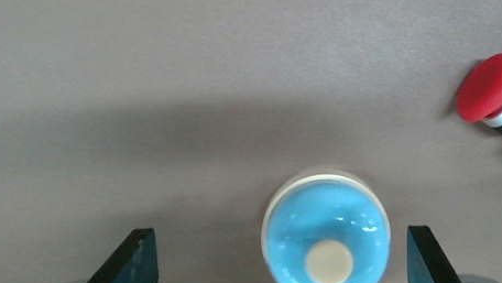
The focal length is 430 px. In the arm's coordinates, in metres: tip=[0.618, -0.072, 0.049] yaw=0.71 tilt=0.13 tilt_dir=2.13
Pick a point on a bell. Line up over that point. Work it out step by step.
Bell: at (324, 252)
Where the gripper would land: (284, 210)
Offset right in the picture ~ 0.017 m
Offset up in the picture ~ -0.014 m
Picture right, in the arm's axes = (cos(yaw), sin(yaw)) = (cos(0.71), sin(0.71)) = (0.758, 0.652)
Picture up, in the arm's axes = (-sin(yaw), cos(yaw)) = (-0.652, 0.758)
Move = offset right * picture right + offset up * picture up = 0.017 * (0.758, 0.652) + (-0.014) * (-0.652, 0.758) = (0.022, 0.000) m
New position = tip + move = (0.618, -0.072) + (0.022, 0.000) = (0.640, -0.072) m
Distance to move = sqrt(0.022**2 + 0.000**2) = 0.022 m
Lined up already (within 0.02 m)? 0.022 >= 0.02, so no
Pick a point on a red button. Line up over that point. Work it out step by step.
Red button: at (492, 89)
Where the gripper would land: (284, 210)
Offset right in the picture ~ 0.095 m
Offset up in the picture ~ 0.054 m
Picture right, in the arm's axes = (cos(yaw), sin(yaw)) = (cos(0.71), sin(0.71)) = (0.758, 0.652)
Picture up, in the arm's axes = (-sin(yaw), cos(yaw)) = (-0.652, 0.758)
Move = offset right * picture right + offset up * picture up = 0.095 * (0.758, 0.652) + 0.054 * (-0.652, 0.758) = (0.037, 0.103) m
New position = tip + move = (0.618, -0.072) + (0.037, 0.103) = (0.655, 0.031) m
Distance to move = sqrt(0.037**2 + 0.103**2) = 0.109 m
Lined up already (within 0.02 m)? 0.109 >= 0.02, so no
